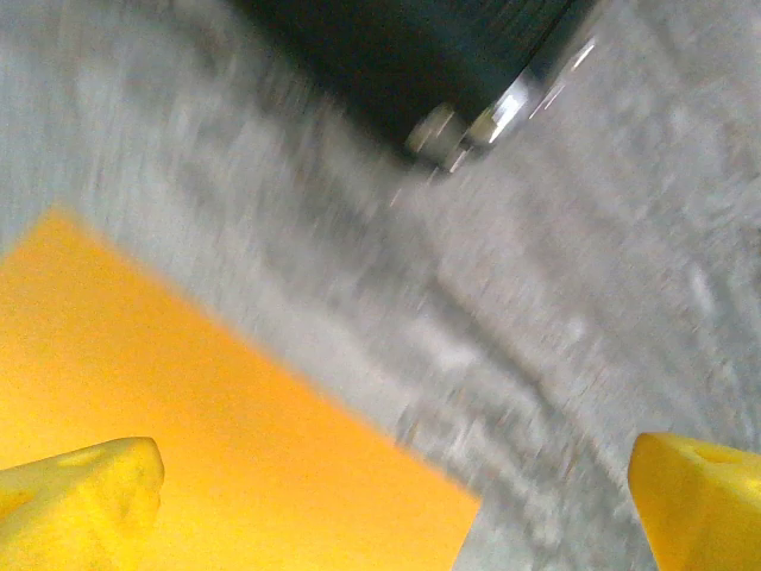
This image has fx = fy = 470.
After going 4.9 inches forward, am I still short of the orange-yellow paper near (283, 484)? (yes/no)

No.

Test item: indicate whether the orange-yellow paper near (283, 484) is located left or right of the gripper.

Left.

